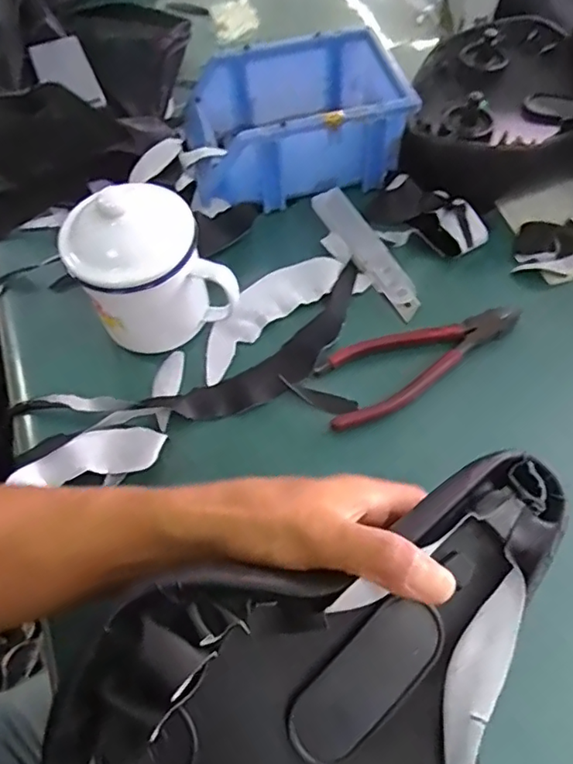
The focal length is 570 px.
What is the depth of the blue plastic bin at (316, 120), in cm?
47.6
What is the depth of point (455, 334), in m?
0.387
